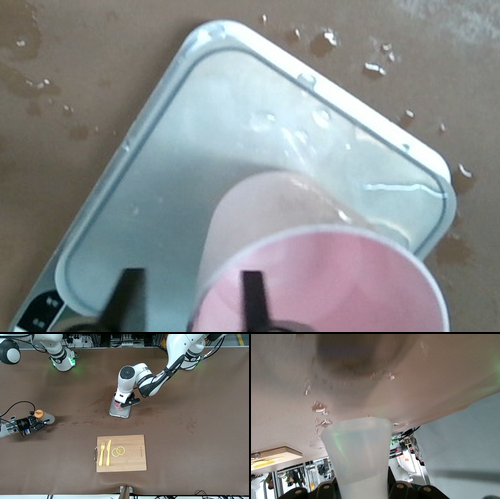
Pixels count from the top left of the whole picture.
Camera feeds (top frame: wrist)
Q1. Lateral offset direction of the pink cup at (323, 311) relative to the TCP: left or right?
A1. right

